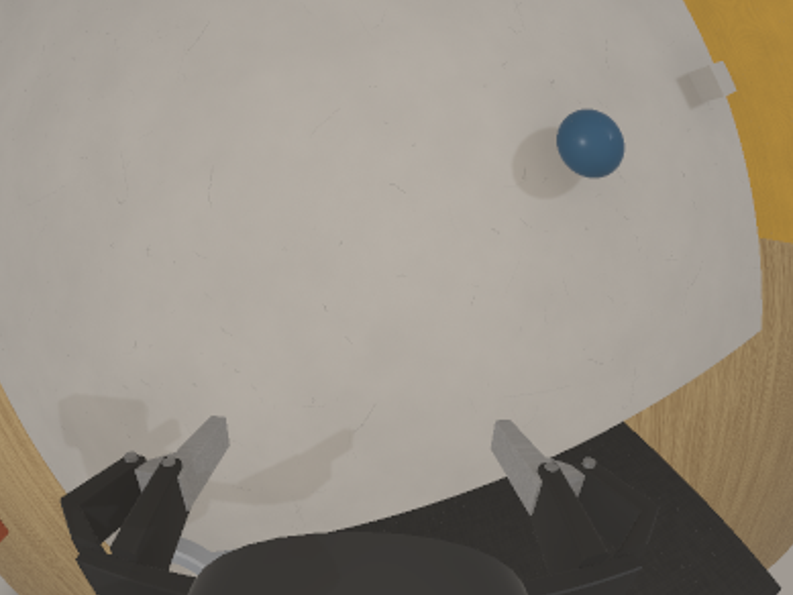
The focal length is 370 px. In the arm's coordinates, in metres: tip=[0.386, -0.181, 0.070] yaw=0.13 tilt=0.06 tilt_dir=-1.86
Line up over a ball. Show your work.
Ball: pixel (590, 143)
Going straight down, the gripper lands at: (364, 363)
Offset right in the picture ≈ 0.111 m
Offset up in the picture ≈ 0.132 m
Picture right, in the arm's axes = (cos(yaw), sin(yaw)) = (cos(0.13), sin(0.13)) = (0.992, 0.130)
Picture up, in the arm's axes = (-sin(yaw), cos(yaw)) = (-0.130, 0.992)
Move = offset right * picture right + offset up * picture up = 0.111 * (0.992, 0.130) + 0.132 * (-0.130, 0.992) = (0.093, 0.145) m
Goal = tip + move = (0.386, -0.181) + (0.093, 0.145) = (0.479, -0.036) m
Distance to move = sqrt(0.093^2 + 0.145^2) = 0.172 m
Lined up already (within 0.02 m)? 0.172 >= 0.02, so no
